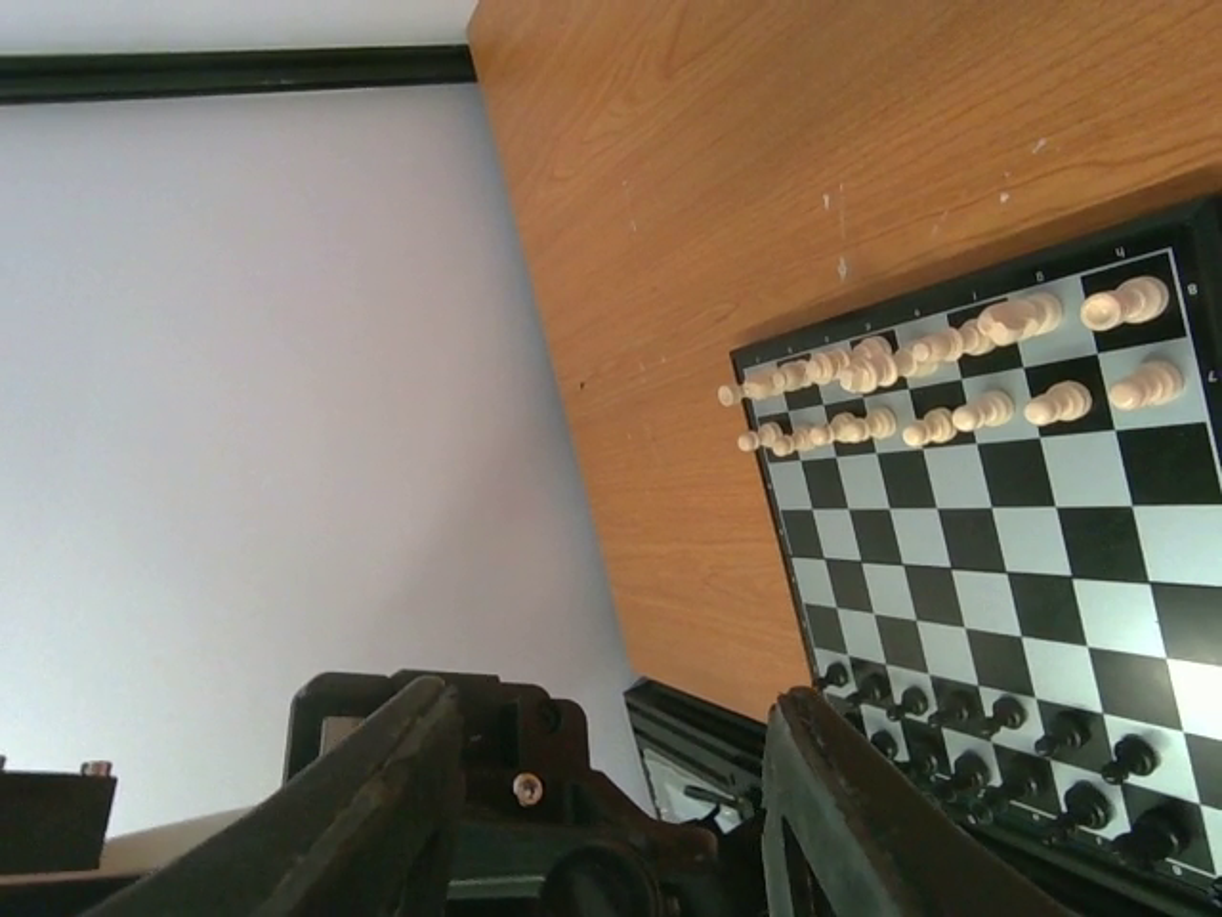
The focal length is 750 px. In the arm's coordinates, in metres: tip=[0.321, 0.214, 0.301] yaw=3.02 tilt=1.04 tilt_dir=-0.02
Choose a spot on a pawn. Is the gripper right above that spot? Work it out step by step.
Pawn: pixel (1156, 383)
Where the gripper would land: right of the picture
Offset right in the picture ≈ -0.060 m
Offset up in the picture ≈ -0.038 m
Picture right, in the arm's axes = (cos(yaw), sin(yaw)) = (cos(3.02), sin(3.02)) = (-0.993, 0.121)
Picture up, in the arm's axes = (-sin(yaw), cos(yaw)) = (-0.121, -0.993)
Move = offset right × picture right + offset up × picture up = -0.060 × (-0.993, 0.121) + (-0.038) × (-0.121, -0.993) = (0.064, 0.030) m
Target = tip + move = (0.321, 0.214) + (0.064, 0.030) = (0.385, 0.244) m
Distance to move = √(0.064² + 0.030²) = 0.071 m
Lined up (within 0.02 m)? 0.071 ≥ 0.02, so no
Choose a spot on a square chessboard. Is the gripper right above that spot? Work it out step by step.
Square chessboard: pixel (1024, 562)
Where the gripper would land: right of the picture
Offset right in the picture ≈ -0.085 m
Offset up in the picture ≈ -0.141 m
Picture right, in the arm's axes = (cos(yaw), sin(yaw)) = (cos(3.02), sin(3.02)) = (-0.993, 0.121)
Picture up, in the arm's axes = (-sin(yaw), cos(yaw)) = (-0.121, -0.993)
Move = offset right × picture right + offset up × picture up = -0.085 × (-0.993, 0.121) + (-0.141) × (-0.121, -0.993) = (0.101, 0.130) m
Target = tip + move = (0.321, 0.214) + (0.101, 0.130) = (0.422, 0.344) m
Distance to move = √(0.101² + 0.130²) = 0.165 m
Lined up (within 0.02 m)? 0.165 ≥ 0.02, so no
